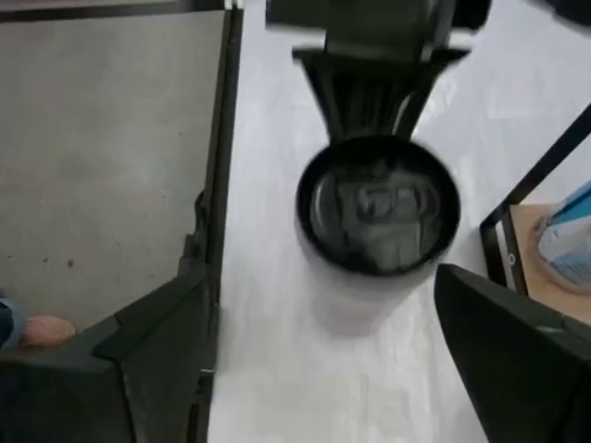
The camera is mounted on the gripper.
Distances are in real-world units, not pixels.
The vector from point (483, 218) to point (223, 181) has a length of 20.1 centimetres.
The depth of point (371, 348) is 26.5 centimetres.
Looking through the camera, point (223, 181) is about 32.3 centimetres away.
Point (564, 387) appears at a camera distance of 6.5 centimetres.
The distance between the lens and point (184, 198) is 116.8 centimetres.
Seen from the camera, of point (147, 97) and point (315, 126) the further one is point (147, 97).
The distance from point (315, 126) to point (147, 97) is 116.7 centimetres.
